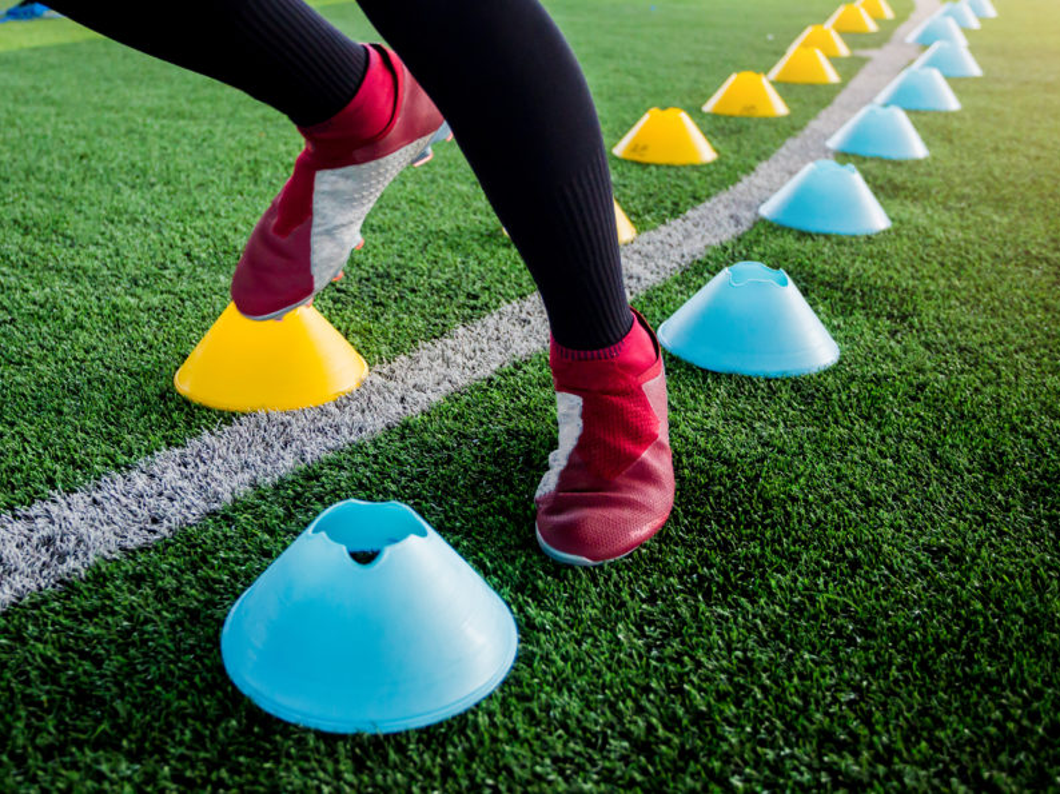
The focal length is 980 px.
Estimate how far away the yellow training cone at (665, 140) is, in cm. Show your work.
Endpoints: (612, 149), (717, 155)
True size ≈ 34.7 cm
Size in the image = sqrt((717 - 612)^2 + (155 - 149)^2) = 105 px
Depth = focal length * true size / size in the image = 980 * 34.7 / 105 = 323.9 cm
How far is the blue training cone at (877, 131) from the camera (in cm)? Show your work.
Endpoints: (826, 143), (929, 153)
True size ≈ 35.9 cm
Size in the image = sqrt((929 - 826)^2 + (153 - 143)^2) = 103 px
Depth = focal length * true size / size in the image = 980 * 35.9 / 103 = 341.6 cm
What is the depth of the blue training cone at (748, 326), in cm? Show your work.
Endpoints: (658, 334), (830, 334)
True size ≈ 32.1 cm
Size in the image = 830 - 658 = 172 px
Depth = focal length * true size / size in the image = 980 * 32.1 / 172 = 182.9 cm
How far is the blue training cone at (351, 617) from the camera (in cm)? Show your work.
Endpoints: (265, 711), (442, 537)
True size ≈ 26.1 cm
Size in the image = sqrt((442 - 265)^2 + (711 - 537)^2) = 248 px
Depth = focal length * true size / size in the image = 980 * 26.1 / 248 = 103.1 cm
